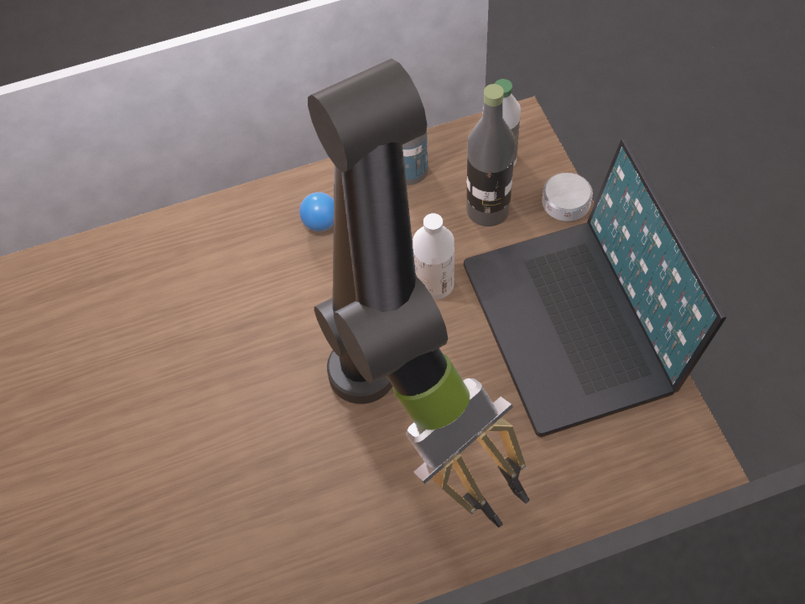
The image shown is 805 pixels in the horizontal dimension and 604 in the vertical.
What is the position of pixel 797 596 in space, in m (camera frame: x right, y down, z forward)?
(0.549, 0.408, 1.549)

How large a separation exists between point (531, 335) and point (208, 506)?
1.881ft

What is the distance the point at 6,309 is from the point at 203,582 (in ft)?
1.981

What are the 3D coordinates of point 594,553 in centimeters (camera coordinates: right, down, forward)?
(17.8, 23.3, 103.6)

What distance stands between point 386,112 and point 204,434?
83.3cm

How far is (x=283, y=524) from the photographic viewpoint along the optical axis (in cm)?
166.0

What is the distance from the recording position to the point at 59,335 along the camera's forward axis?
1845mm

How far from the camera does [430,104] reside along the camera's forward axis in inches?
94.51

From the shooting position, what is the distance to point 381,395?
5.747ft

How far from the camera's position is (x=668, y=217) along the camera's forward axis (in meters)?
1.657

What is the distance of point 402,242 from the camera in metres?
1.111

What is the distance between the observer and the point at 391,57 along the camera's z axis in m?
2.240

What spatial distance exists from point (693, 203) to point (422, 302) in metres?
1.749

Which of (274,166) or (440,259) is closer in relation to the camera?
(440,259)

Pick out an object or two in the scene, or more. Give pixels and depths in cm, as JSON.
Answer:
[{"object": "bottle", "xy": [490, 163], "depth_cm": 177.8}, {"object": "laptop", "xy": [599, 307], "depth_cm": 182.0}]

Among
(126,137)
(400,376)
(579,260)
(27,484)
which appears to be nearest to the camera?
(400,376)

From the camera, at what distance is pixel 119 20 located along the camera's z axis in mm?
3109

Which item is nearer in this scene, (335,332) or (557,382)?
(335,332)
